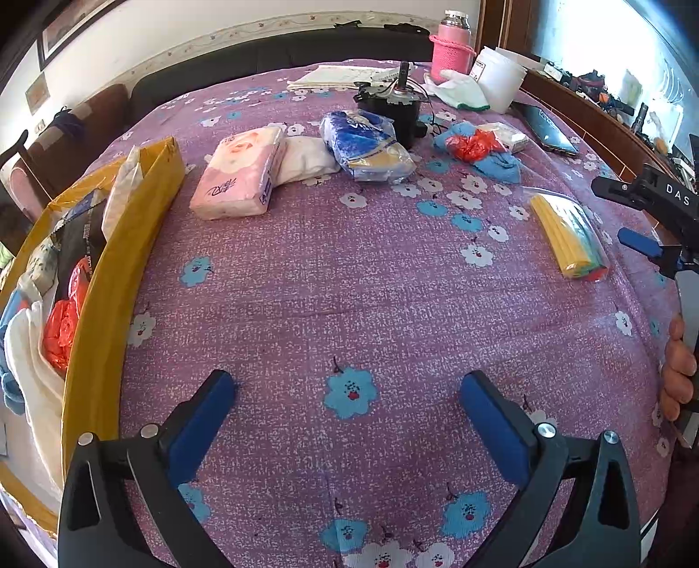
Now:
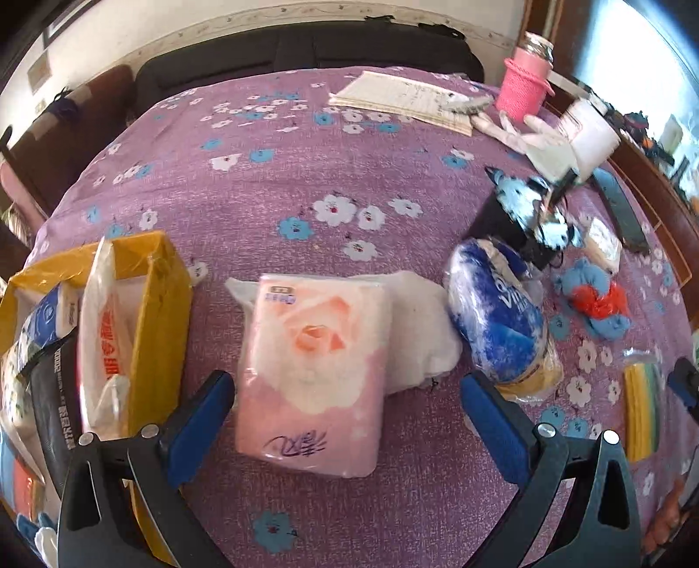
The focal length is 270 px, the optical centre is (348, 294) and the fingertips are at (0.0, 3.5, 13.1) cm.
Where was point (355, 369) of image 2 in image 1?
[256, 151]
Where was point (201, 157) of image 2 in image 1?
[196, 123]
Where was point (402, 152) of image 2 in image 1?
[329, 103]
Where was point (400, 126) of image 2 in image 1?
[335, 93]
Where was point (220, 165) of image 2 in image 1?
[208, 123]
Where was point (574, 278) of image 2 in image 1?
[446, 135]
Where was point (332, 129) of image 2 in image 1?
[284, 100]
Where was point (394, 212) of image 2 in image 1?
[310, 125]
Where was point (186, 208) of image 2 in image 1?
[185, 145]
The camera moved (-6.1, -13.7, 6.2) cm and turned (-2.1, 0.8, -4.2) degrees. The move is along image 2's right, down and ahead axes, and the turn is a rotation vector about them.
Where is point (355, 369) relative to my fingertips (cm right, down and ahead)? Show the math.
Same point in image 1: (256, 151)
Lens distortion: too large to triangulate
Estimated depth ≈ 9.4 cm
Right of the camera = (x − centre x) × depth ÷ focal length = (355 − 348) × 9.4 ÷ 270 = 0.2 cm
Down from the camera = (y − centre y) × depth ÷ focal length = (369 − 294) × 9.4 ÷ 270 = 2.6 cm
Offset = (right, down, depth) − fingertips = (0.2, 2.6, 9.4) − (0.0, 3.5, 13.1) = (0.2, -0.9, -3.7) cm
Would the fingertips close on that exact spot? maybe
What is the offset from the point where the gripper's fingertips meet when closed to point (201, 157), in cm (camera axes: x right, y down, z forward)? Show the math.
Same point in image 1: (196, 123)
Lens distortion: too large to triangulate
Estimated depth ≈ 22.0 cm
Right of the camera ≈ -15.1 cm
Down from the camera ≈ -14.0 cm
Offset = (right, down, depth) − fingertips = (-15.1, -14.0, 22.0) − (0.0, 3.5, 13.1) = (-15.1, -17.5, 8.9) cm
Would the fingertips close on that exact spot? no
